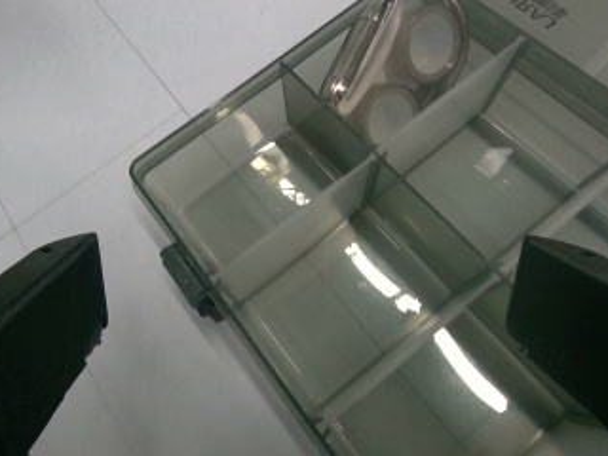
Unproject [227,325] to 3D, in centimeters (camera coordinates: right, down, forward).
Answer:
(-2.9, 3.7, 15.4)

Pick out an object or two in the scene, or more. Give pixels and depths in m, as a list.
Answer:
- box (396, 285): 0.155 m
- small latch (183, 276): 0.126 m

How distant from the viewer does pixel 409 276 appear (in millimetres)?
156

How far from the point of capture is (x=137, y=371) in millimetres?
150

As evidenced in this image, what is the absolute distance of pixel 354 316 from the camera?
0.15m

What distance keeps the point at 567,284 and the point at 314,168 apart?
10.8 centimetres

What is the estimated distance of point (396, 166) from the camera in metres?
0.15

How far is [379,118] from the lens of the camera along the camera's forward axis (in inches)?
5.89

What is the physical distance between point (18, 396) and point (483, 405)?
0.445 ft

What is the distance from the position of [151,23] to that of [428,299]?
0.19 m

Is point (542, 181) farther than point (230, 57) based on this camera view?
No

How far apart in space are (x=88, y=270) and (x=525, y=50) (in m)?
0.15

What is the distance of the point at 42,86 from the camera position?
19.5 cm

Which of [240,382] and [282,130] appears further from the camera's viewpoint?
[282,130]

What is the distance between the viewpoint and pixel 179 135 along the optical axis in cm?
13.4

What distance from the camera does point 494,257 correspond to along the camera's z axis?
15.8 centimetres

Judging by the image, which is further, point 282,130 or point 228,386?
point 282,130

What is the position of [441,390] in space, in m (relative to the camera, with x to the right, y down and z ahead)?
(0.046, 0.055, 0.143)
